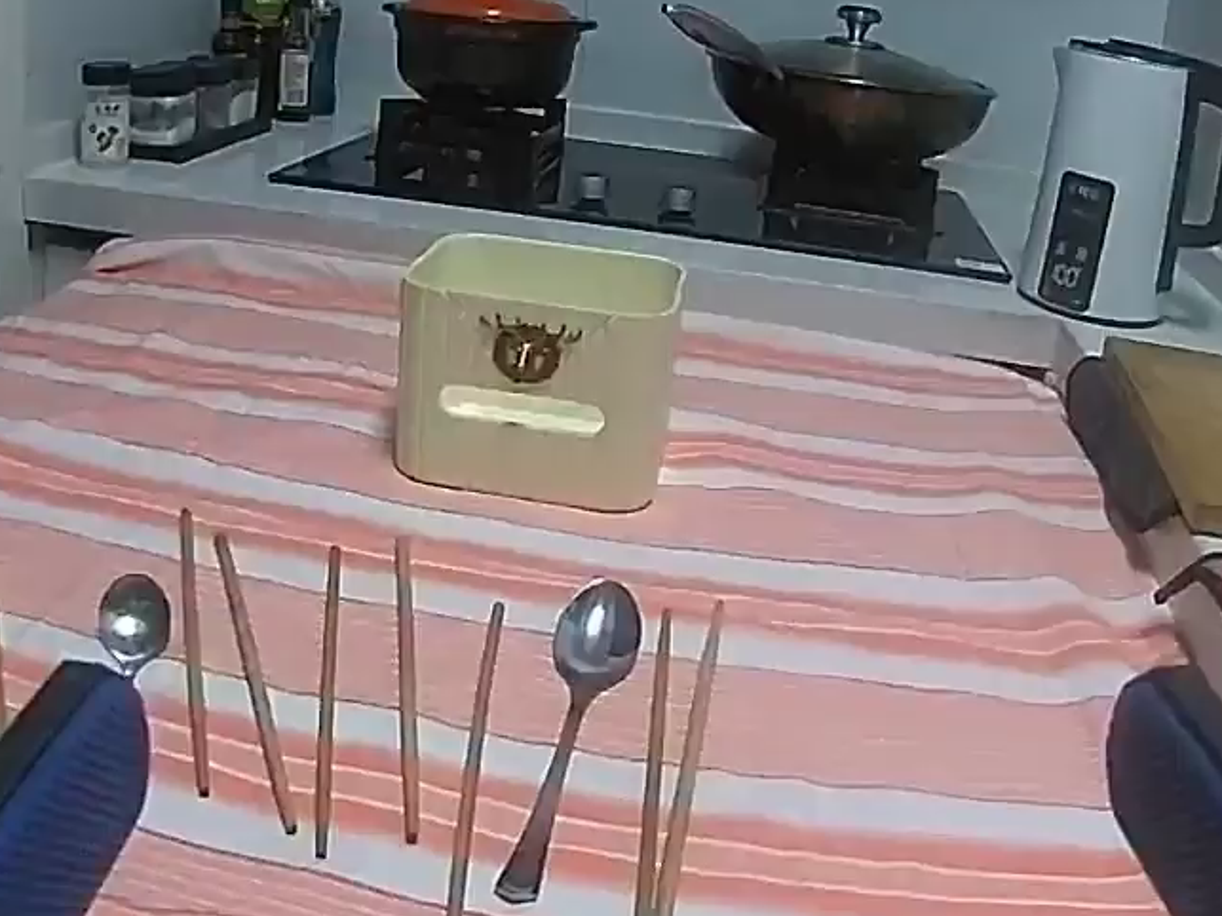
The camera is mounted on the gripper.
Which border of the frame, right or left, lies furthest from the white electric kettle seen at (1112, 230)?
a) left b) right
a
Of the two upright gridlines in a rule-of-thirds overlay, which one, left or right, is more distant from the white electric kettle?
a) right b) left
b
